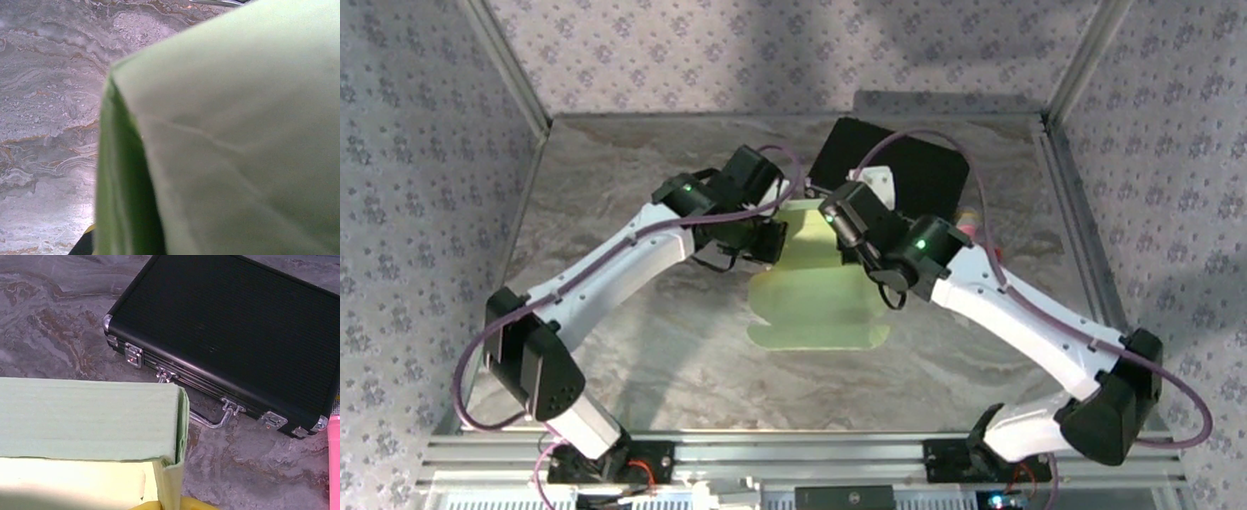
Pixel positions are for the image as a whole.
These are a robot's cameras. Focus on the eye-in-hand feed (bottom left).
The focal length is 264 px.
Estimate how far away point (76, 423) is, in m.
0.072
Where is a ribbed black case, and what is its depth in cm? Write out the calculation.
Pixel: (239, 325)
Edges: (119, 298), (339, 388)
Apparent size = sqrt((339 - 119)^2 + (388 - 298)^2) = 238 px
Real size: about 29.4 cm
Depth = focal length * real size / apparent size = 264 * 29.4 / 238 = 32.6 cm
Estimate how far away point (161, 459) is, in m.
0.065
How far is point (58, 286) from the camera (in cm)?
42.6
